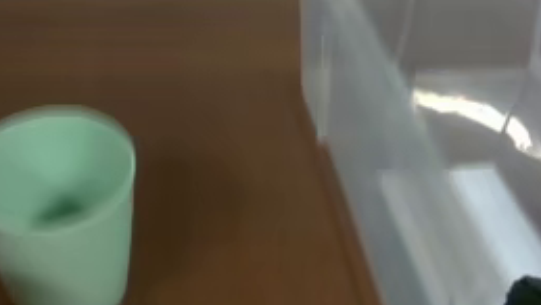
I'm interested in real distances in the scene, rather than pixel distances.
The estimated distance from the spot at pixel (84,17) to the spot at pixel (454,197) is 0.429 metres.
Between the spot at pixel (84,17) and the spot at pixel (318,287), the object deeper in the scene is the spot at pixel (84,17).
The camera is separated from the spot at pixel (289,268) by 0.375 metres.
